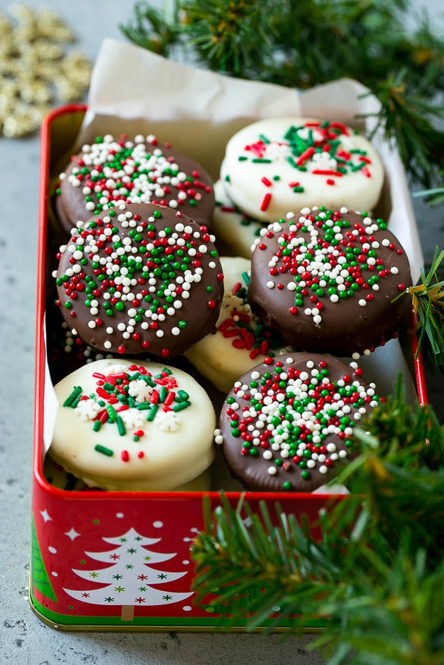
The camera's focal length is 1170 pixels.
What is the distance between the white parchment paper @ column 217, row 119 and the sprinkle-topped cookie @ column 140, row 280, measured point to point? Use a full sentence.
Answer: The straight-line distance between the white parchment paper @ column 217, row 119 and the sprinkle-topped cookie @ column 140, row 280 is 10.6 centimetres.
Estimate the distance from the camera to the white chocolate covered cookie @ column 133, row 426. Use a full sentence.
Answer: The depth of the white chocolate covered cookie @ column 133, row 426 is 36.6 centimetres.
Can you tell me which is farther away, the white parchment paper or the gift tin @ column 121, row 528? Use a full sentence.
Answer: Comparing how far the white parchment paper and the gift tin @ column 121, row 528 are from the camera, the farther is the white parchment paper.
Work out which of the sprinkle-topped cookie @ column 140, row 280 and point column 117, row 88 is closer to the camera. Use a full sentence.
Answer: Measured from the camera, the closer of the sprinkle-topped cookie @ column 140, row 280 and point column 117, row 88 is the sprinkle-topped cookie @ column 140, row 280.
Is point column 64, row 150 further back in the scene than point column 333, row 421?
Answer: yes
